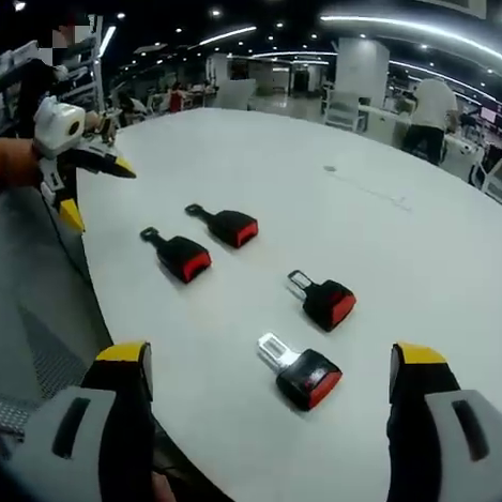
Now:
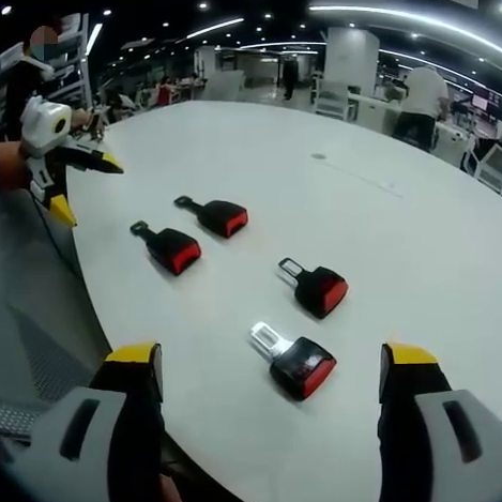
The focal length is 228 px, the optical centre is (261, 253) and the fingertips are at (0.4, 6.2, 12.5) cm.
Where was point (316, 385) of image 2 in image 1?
[321, 397]
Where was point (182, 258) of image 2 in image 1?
[192, 266]
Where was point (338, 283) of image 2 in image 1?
[346, 296]
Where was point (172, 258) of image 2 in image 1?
[182, 266]
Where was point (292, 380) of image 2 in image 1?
[298, 391]
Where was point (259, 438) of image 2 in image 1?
[264, 447]
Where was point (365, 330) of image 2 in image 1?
[372, 341]
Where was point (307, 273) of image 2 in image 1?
[316, 286]
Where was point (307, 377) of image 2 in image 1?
[313, 388]
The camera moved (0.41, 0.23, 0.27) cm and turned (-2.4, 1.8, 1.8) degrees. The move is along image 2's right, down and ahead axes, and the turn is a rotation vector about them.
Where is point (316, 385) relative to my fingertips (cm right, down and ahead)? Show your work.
Same point in image 1: (321, 397)
Lens distortion: too large to triangulate
Estimated depth ≈ 18.1 cm
Right of the camera ≈ 5.1 cm
Down from the camera ≈ 12.3 cm
From the fingertips = (right, down, depth) - fingertips = (5.1, 12.3, 18.1) - (0.4, 6.2, 12.5) = (4.7, 6.1, 5.6) cm
Would the fingertips close on that exact spot? no
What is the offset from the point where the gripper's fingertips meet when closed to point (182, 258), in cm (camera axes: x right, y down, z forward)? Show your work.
Same point in image 1: (192, 266)
Lens distortion: small
Corrected for the turn = (192, 266) rotated by (2.4, -1.8, -1.8) degrees = (185, 259)
Shift in x = 185 - 182 = 3 px, too small to triangulate
Estimated depth ≈ 28.0 cm
Right of the camera ≈ -10.1 cm
Down from the camera ≈ 0.7 cm
From the fingertips = (right, down, depth) - fingertips = (-10.1, 0.7, 28.0) - (0.4, 6.2, 12.5) = (-10.5, -5.5, 15.5) cm
Would the fingertips close on that exact spot? no
